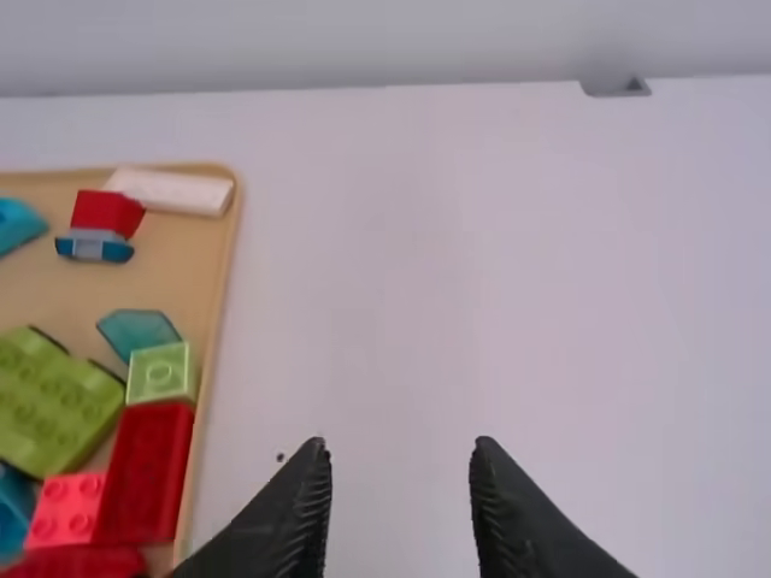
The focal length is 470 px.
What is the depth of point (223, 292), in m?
0.313
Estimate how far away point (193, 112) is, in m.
0.438
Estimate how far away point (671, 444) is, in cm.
25.9
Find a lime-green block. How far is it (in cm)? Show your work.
Pixel: (160, 375)
Endpoints: (128, 373), (195, 373)
Size in pixels = 195 - 128 = 67 px
Actual size ≈ 3.5 cm
Distance = focal length * actual size / size in pixels = 470 * 3.5 / 67 = 24.6 cm
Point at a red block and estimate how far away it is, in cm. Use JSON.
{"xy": [146, 473], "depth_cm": 22.6}
